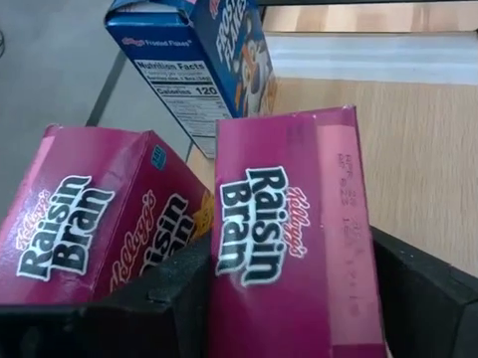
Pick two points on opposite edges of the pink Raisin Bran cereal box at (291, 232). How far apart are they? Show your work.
True size ≈ 3.8 cm
Edge pixels: (214, 232), (369, 232)
Size in pixels = 369 − 214 = 155 px
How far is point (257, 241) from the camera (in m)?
0.077
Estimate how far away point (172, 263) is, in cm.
7.5
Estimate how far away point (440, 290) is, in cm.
6.3
